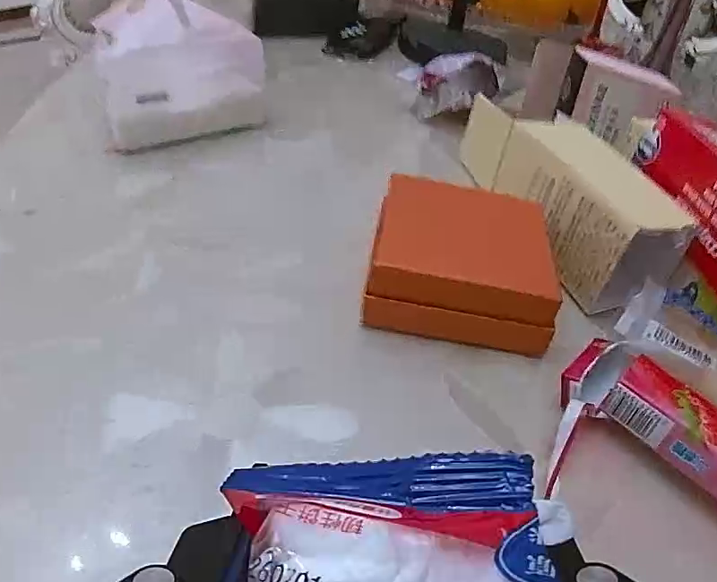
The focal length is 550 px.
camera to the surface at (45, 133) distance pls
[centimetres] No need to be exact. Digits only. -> 30
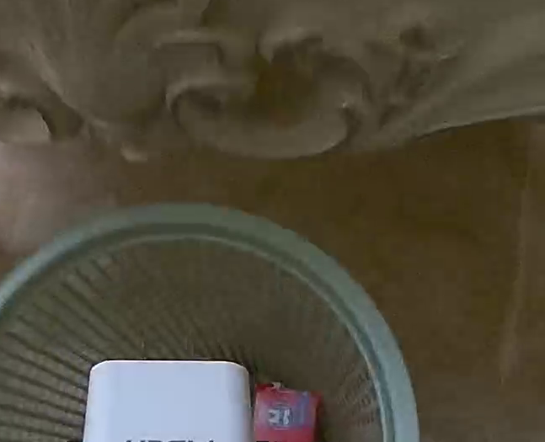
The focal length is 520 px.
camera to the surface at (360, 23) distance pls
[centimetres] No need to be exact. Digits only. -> 15
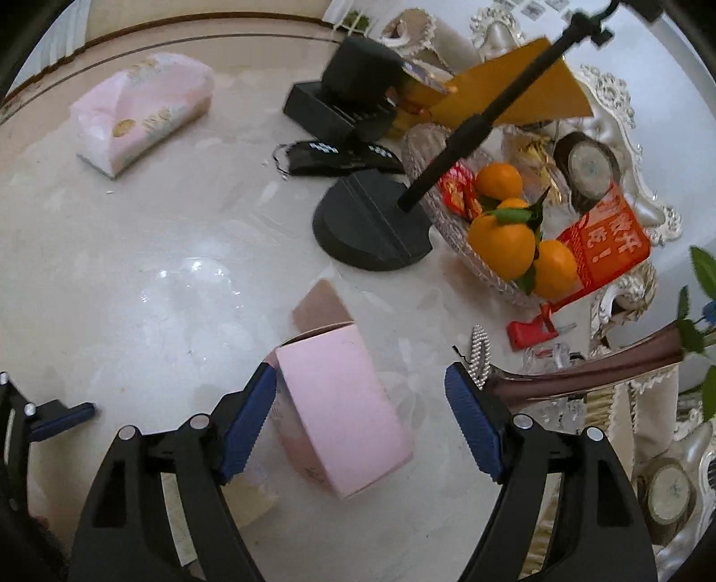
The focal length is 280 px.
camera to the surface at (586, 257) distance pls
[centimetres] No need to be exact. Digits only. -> 29
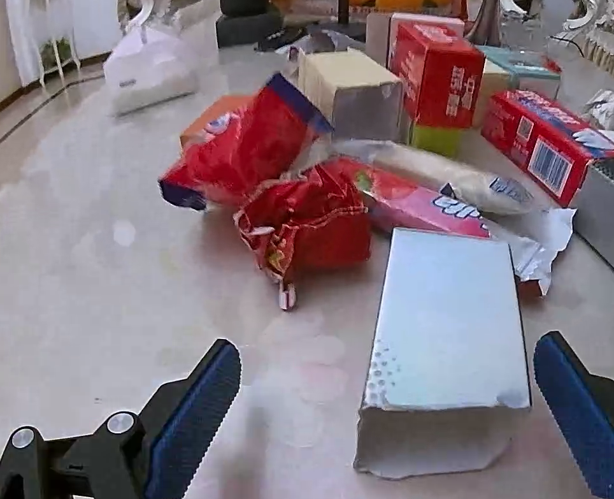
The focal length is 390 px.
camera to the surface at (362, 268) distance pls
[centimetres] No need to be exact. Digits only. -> 17
